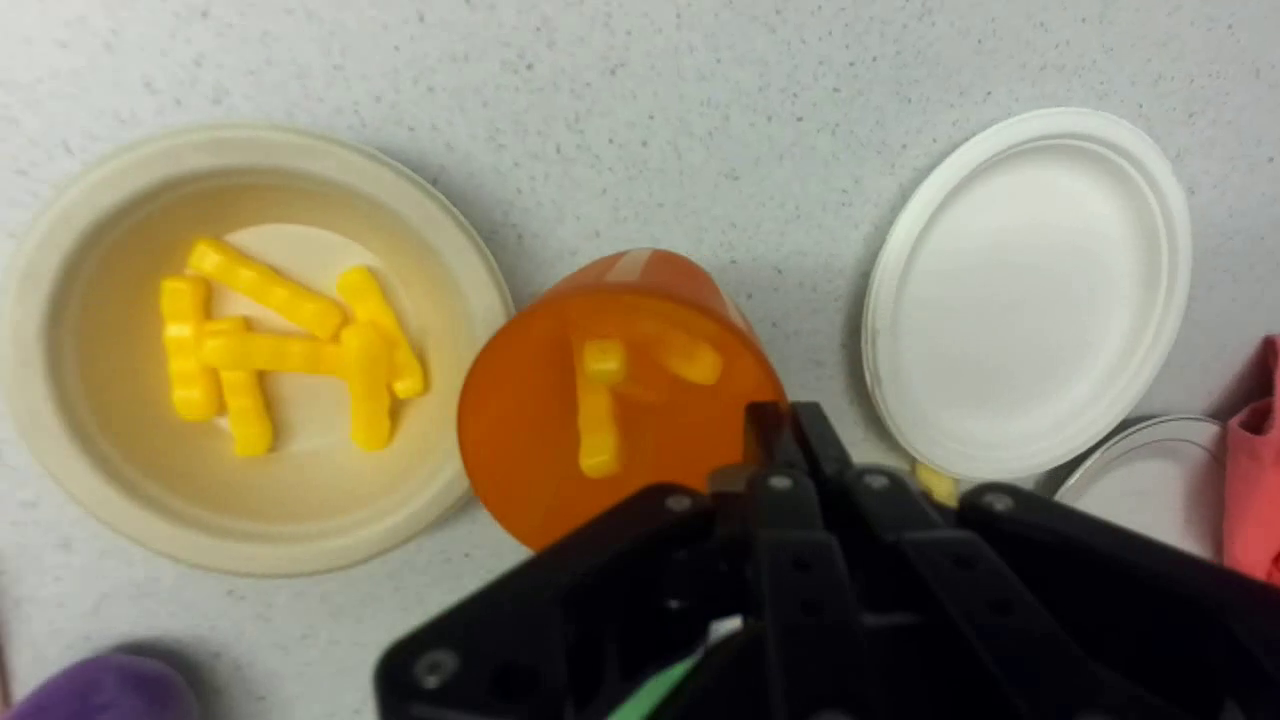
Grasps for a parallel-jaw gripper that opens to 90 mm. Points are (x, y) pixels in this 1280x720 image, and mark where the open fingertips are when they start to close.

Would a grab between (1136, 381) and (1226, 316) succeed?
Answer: No

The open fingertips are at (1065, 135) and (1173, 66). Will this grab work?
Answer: No

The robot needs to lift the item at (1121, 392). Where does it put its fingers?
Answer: [[1108, 267], [1200, 208]]

